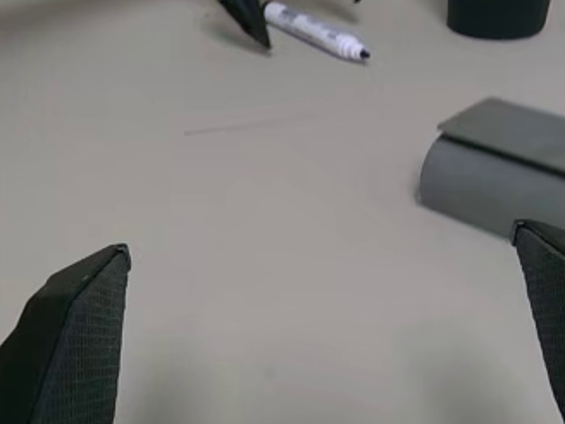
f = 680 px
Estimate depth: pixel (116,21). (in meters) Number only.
0.457
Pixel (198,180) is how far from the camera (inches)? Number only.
11.1
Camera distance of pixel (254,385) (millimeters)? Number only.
189
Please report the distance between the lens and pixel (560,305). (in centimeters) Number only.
10.9
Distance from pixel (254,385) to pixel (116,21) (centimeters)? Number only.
33.8
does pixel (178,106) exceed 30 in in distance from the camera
no
